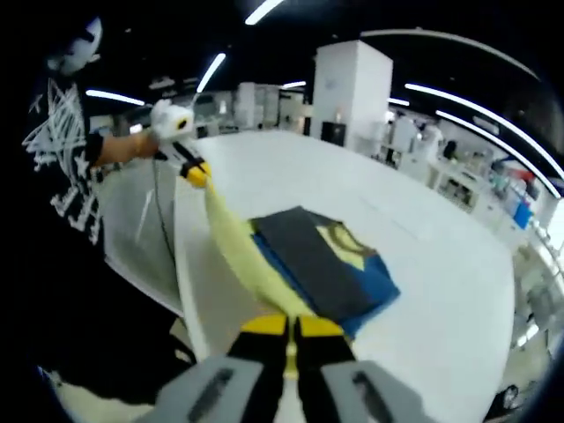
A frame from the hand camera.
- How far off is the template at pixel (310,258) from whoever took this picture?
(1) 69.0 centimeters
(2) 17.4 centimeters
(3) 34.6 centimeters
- 3
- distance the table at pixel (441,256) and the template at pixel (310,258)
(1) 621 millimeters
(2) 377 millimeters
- 2
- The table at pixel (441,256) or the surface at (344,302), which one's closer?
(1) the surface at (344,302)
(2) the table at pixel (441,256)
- 1
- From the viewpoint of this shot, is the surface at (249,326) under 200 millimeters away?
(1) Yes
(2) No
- 1
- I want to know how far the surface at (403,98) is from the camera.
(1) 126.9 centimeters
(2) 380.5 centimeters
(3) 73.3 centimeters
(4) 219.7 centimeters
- 2
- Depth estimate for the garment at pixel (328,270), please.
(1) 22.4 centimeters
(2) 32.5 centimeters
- 2
